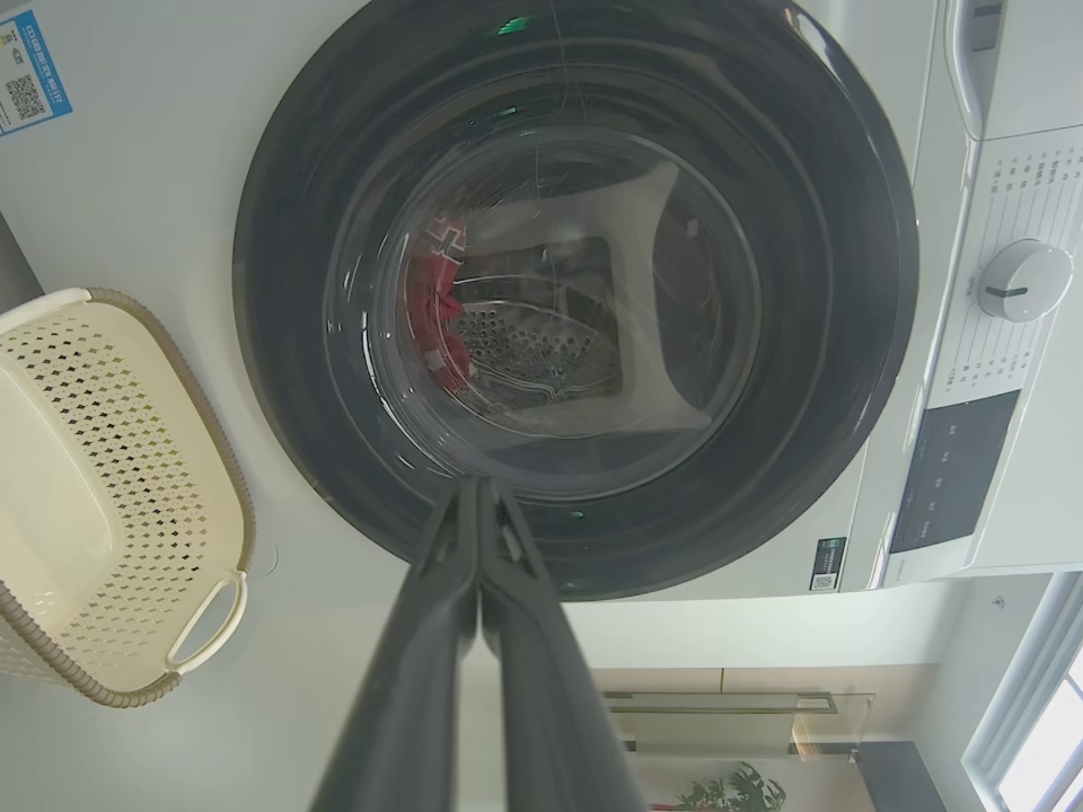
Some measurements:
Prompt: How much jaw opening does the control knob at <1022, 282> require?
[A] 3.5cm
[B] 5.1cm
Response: [B] 5.1cm

